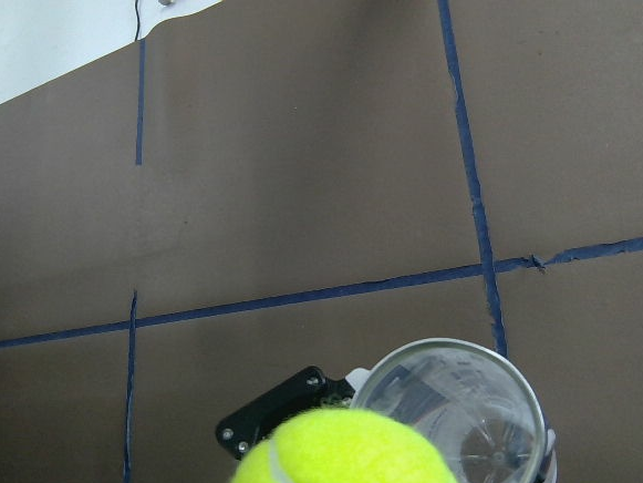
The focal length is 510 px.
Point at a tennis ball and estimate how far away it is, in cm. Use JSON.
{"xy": [336, 470], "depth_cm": 12.9}
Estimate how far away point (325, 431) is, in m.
0.140
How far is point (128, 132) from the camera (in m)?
0.685
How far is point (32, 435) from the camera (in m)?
0.641
